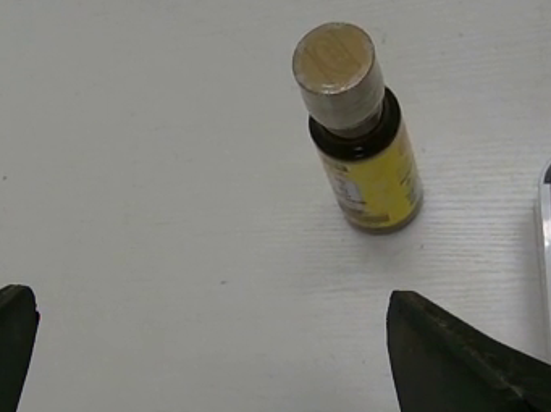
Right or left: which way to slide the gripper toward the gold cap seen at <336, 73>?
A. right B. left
A.
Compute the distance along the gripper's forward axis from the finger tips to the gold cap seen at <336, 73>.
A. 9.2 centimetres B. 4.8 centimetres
A.
